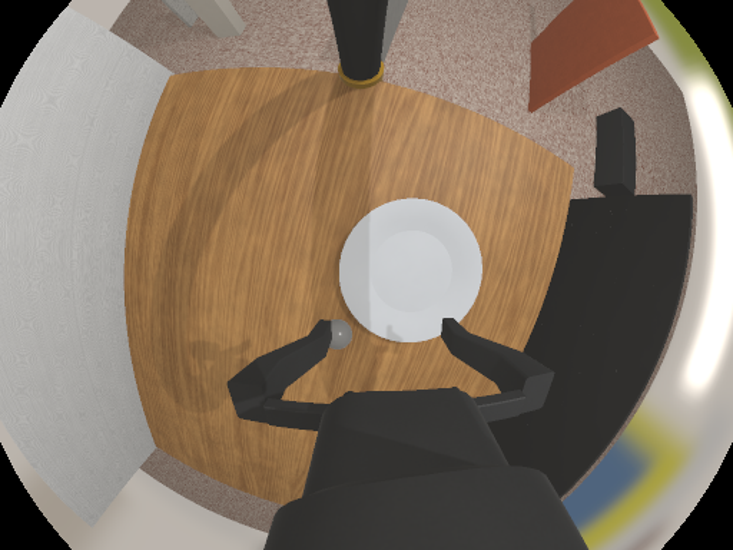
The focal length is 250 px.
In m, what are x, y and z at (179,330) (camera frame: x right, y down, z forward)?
(-0.462, 0.136, 0.489)

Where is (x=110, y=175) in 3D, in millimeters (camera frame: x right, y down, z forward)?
(-606, -236, 335)

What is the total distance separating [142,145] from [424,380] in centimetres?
91.0

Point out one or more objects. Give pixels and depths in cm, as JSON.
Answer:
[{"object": "plate", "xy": [410, 269], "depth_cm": 45.4}, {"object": "ball", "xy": [340, 334], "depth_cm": 42.6}]

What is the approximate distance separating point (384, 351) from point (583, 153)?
2.043 meters

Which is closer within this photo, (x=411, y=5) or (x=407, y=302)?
(x=407, y=302)

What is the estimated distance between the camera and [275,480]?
1.929 ft

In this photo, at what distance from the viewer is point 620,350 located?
336 mm

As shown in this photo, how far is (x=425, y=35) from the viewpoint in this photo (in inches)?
43.17

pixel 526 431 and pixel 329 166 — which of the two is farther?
pixel 526 431

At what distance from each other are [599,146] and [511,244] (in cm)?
191.4

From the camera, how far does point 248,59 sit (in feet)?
3.708

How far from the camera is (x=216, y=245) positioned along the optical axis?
0.451 m

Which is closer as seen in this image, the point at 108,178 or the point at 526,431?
the point at 108,178

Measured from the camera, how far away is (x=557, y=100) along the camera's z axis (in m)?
1.147

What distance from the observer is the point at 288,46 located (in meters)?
1.120

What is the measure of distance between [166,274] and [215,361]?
0.790ft

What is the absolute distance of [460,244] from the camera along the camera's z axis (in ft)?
1.430
